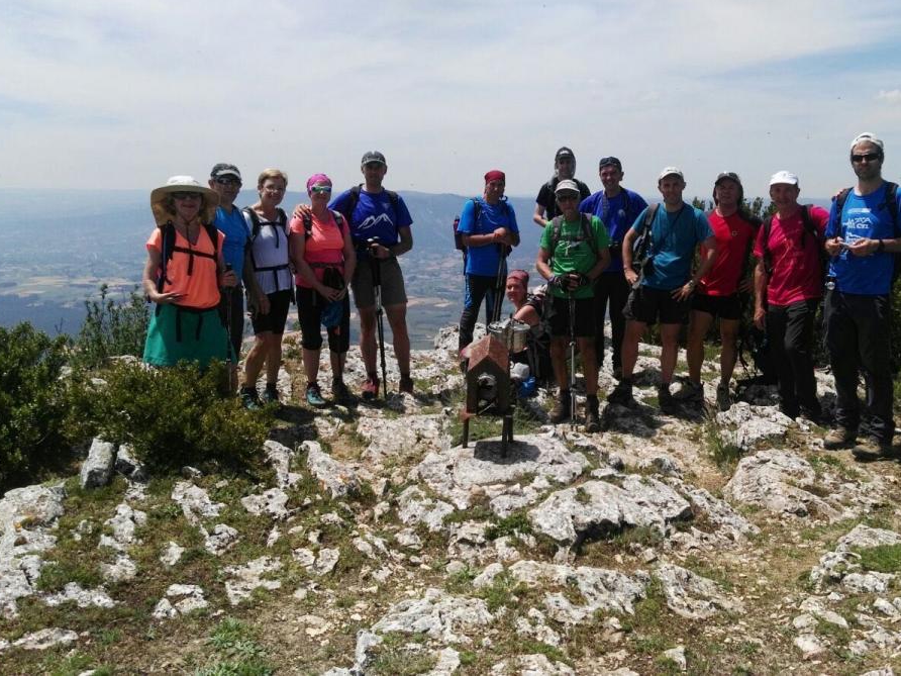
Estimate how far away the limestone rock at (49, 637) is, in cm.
397.1
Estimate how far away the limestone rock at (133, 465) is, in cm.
570.7
